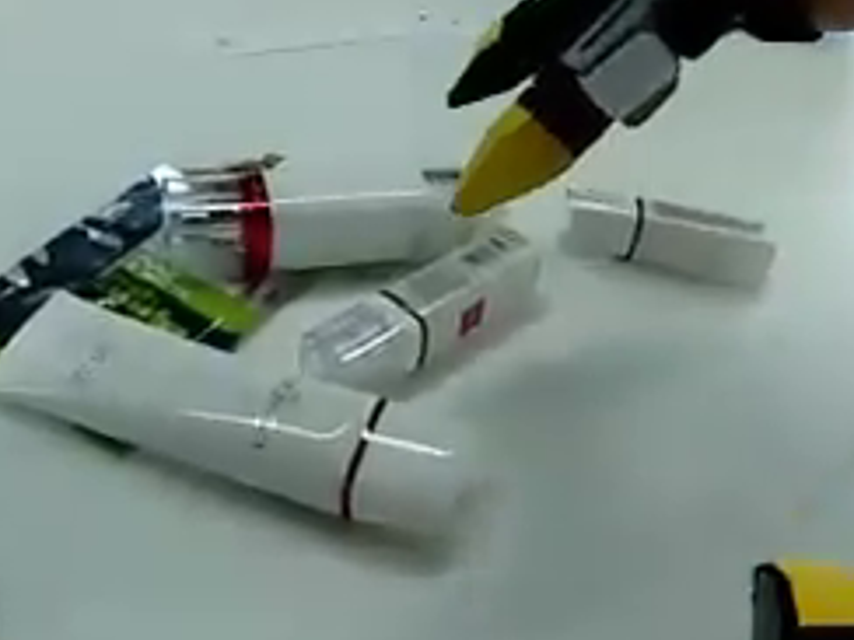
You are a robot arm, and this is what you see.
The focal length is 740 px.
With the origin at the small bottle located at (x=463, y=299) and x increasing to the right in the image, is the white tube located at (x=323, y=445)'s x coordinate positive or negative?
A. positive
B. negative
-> B
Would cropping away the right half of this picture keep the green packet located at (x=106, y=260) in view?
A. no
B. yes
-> B
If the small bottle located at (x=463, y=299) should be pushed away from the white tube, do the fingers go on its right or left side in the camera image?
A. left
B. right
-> A
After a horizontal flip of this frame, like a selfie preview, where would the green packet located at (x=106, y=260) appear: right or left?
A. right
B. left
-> A
